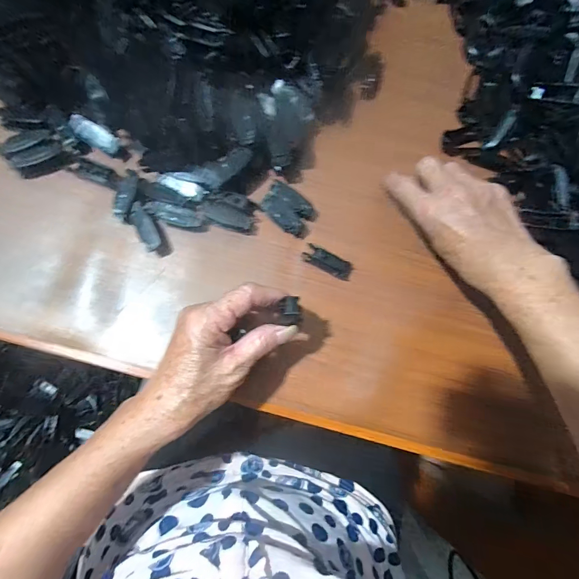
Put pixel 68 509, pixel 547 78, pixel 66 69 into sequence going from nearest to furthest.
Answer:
pixel 68 509
pixel 66 69
pixel 547 78

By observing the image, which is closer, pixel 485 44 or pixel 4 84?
pixel 4 84

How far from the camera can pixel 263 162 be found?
35.8 cm

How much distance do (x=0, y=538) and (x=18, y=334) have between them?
0.162 m

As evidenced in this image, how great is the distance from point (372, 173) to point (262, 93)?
0.453 ft

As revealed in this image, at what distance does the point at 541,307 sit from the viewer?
0.859 ft

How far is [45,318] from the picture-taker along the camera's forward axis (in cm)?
33.0

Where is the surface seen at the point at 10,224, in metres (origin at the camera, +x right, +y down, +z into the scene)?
(-0.270, -0.062, 0.350)

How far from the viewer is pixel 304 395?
33.4 cm

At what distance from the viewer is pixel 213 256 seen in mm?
355

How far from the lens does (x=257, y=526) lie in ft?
1.015

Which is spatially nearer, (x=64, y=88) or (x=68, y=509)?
(x=68, y=509)

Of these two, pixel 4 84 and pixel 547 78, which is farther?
pixel 547 78

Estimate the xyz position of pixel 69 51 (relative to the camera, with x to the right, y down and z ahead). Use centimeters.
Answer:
(-19.2, -20.7, 31.5)

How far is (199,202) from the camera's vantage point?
347mm

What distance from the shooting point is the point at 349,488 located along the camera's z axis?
416mm

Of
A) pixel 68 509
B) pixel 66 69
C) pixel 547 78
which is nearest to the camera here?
pixel 68 509

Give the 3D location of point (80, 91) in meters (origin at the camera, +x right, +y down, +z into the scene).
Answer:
(-0.189, -0.179, 0.327)

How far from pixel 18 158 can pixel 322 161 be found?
0.971ft

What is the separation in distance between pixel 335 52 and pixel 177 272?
0.284 m

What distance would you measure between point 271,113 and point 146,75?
0.114m

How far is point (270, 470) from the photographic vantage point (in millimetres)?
412

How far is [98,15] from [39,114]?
0.111 meters
